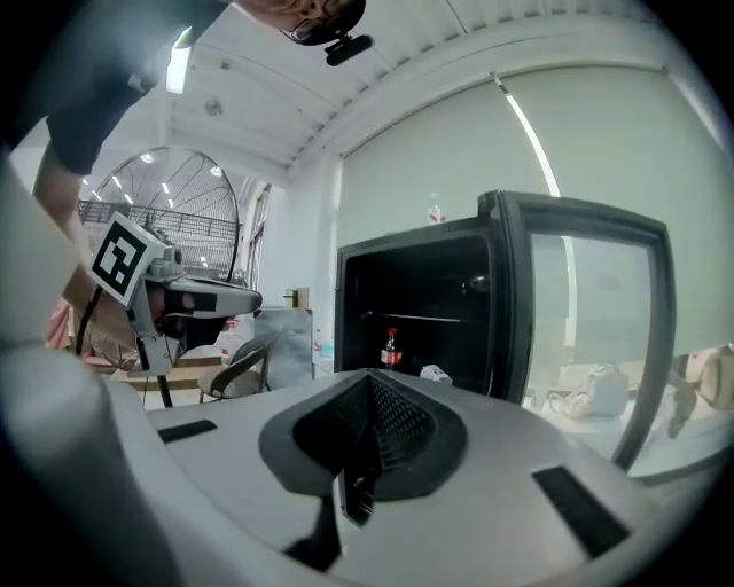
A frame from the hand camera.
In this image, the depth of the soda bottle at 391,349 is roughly 48.5 centimetres.
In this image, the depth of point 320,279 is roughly 172.1 centimetres.
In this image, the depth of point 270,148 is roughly 205.0 centimetres.
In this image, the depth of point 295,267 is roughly 201.9 centimetres.
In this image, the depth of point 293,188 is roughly 243.7 centimetres.
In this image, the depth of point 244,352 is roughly 111.8 centimetres.
